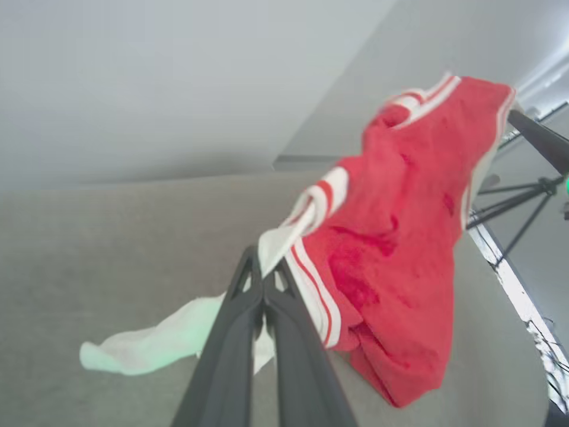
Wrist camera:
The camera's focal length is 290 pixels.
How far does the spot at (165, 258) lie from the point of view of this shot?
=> 25.0 centimetres.
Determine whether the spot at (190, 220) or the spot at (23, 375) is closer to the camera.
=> The spot at (23, 375).
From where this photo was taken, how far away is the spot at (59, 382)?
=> 17.3 centimetres.
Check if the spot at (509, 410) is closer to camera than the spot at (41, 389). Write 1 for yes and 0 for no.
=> 0
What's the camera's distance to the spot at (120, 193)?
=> 25.8 centimetres.
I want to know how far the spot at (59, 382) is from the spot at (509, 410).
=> 54.9 centimetres.
